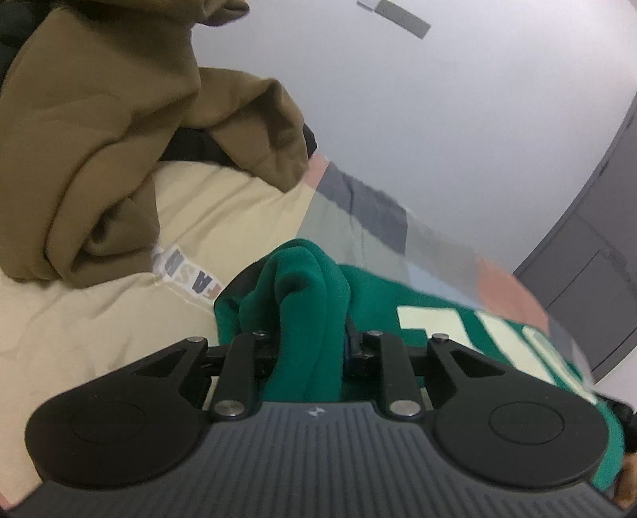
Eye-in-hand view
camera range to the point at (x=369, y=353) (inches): 4
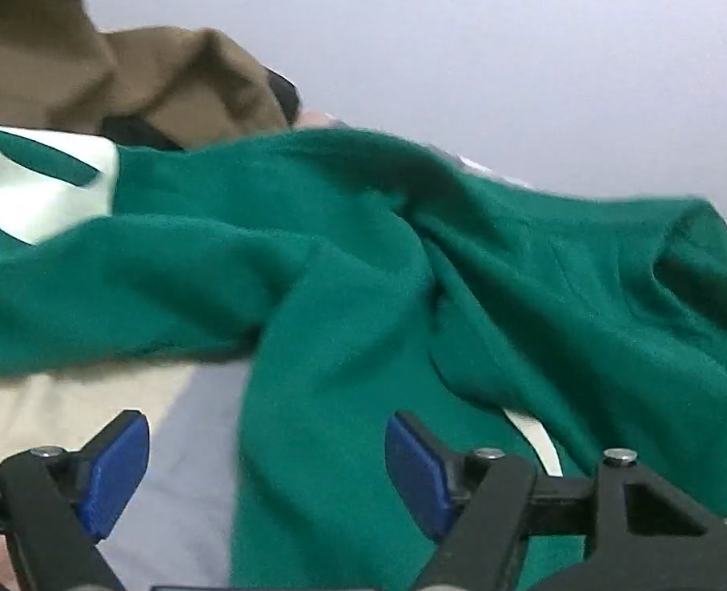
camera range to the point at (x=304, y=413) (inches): 10
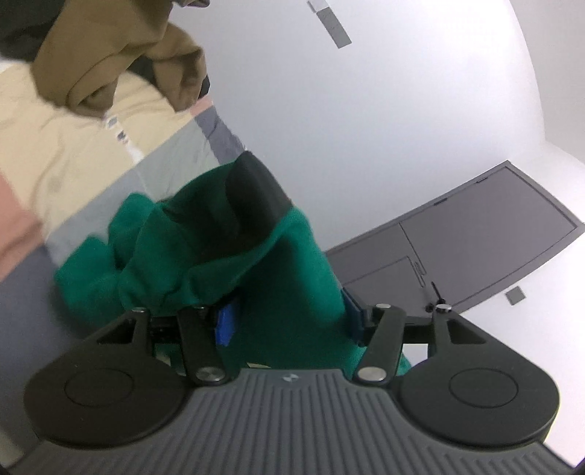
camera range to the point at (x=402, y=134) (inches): 60
